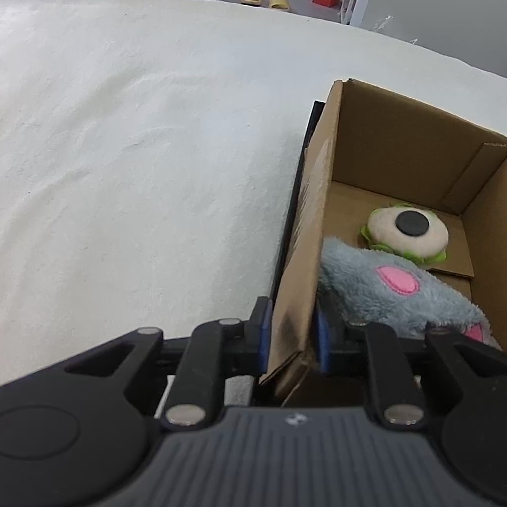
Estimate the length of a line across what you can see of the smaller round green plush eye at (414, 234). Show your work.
Physical span ≈ 5.9 cm
Opposite edges: (368, 217), (446, 246)
Span in the image = √((446 − 368)² + (246 − 217)²) = 83 px
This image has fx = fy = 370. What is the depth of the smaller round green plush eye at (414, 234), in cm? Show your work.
Distance = focal length × physical span / span in the image = 370 × 5.9 / 83 = 26.3 cm
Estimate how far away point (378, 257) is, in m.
0.19
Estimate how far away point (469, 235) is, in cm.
29.0
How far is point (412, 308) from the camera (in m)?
0.16
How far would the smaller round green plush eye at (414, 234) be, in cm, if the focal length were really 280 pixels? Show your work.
Distance = focal length × physical span / span in the image = 280 × 5.9 / 83 = 19.9 cm
